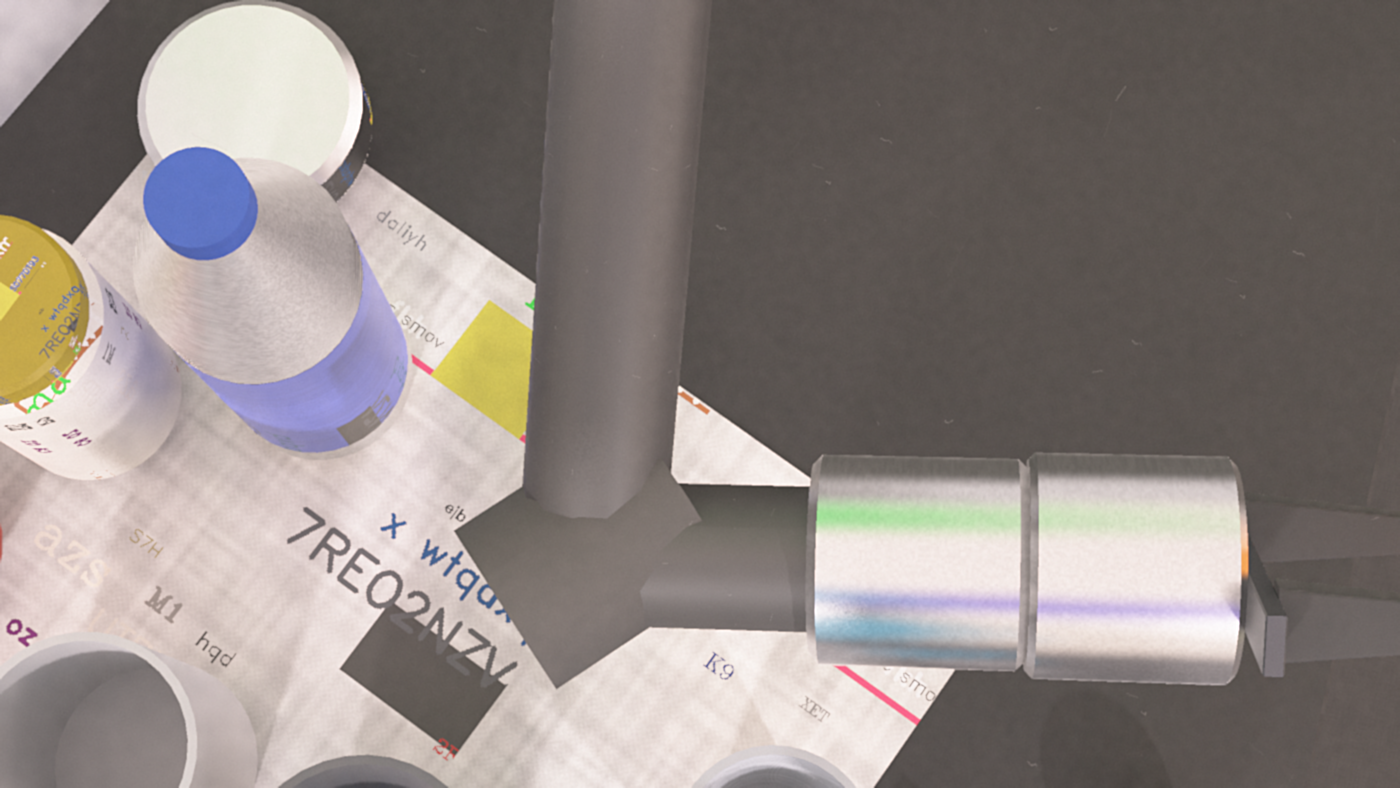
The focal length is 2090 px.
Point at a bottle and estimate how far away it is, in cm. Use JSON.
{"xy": [271, 301], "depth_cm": 63.1}
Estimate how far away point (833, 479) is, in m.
0.634
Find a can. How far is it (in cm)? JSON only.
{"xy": [259, 92], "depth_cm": 79.1}
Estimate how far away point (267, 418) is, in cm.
72.4
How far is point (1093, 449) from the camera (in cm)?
80.1
